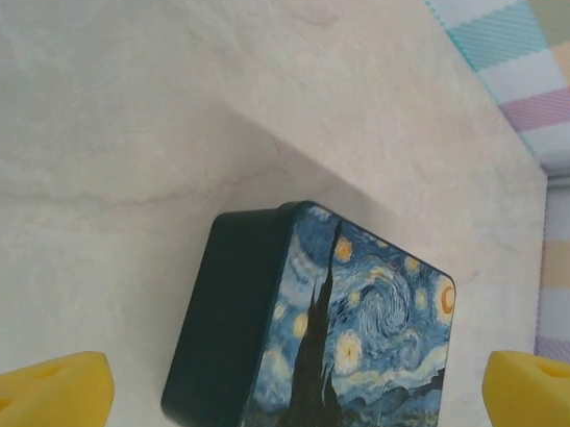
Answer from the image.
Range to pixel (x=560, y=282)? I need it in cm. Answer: About 71 centimeters from the camera.
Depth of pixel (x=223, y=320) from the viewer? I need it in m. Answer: Roughly 0.21 meters from the viewpoint.
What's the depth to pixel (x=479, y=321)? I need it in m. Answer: Looks like 0.50 meters.
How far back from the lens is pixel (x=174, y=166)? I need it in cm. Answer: Roughly 24 centimeters from the viewpoint.
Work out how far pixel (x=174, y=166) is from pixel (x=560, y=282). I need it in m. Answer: Roughly 0.74 meters.
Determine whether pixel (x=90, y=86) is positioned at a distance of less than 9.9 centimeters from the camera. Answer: No
